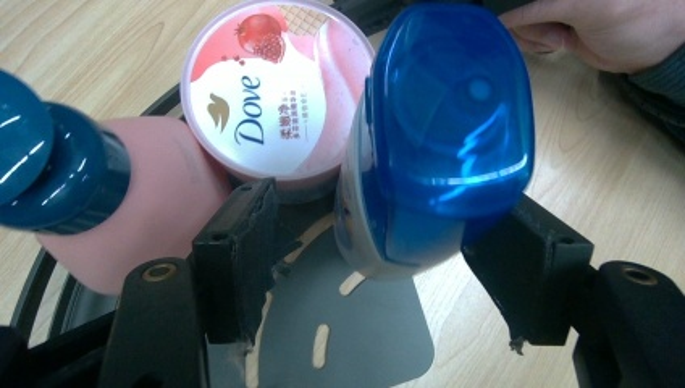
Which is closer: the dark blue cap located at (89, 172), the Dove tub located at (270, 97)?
The dark blue cap.
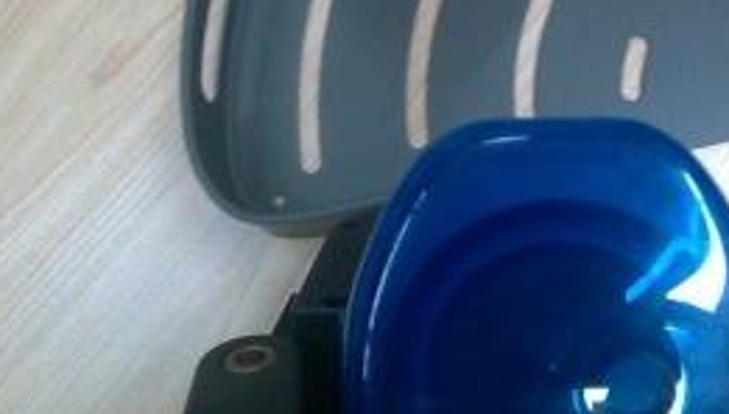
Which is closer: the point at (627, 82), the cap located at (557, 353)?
The cap located at (557, 353).
